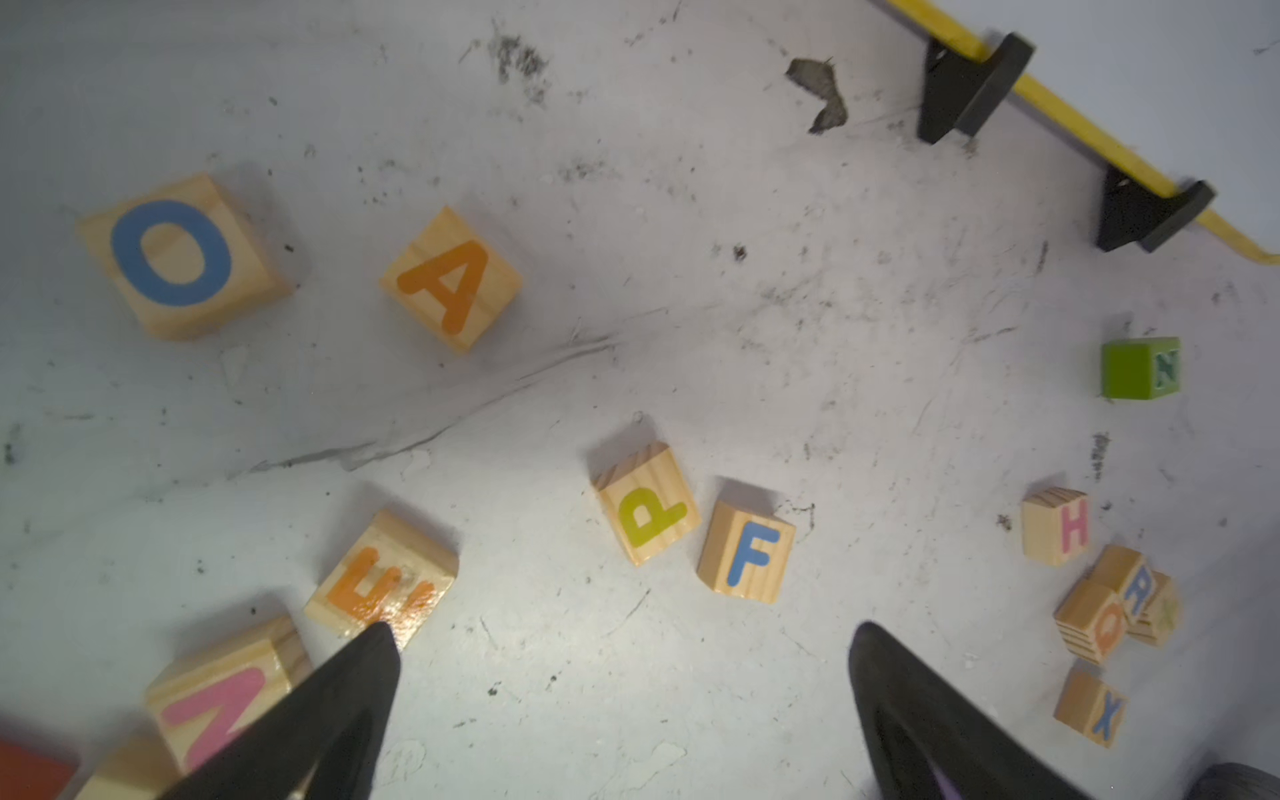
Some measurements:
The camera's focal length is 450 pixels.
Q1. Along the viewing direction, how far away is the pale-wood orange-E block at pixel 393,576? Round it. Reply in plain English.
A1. The depth is 13 centimetres.

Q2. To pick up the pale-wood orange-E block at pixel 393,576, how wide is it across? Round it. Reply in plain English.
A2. Just about 3 centimetres.

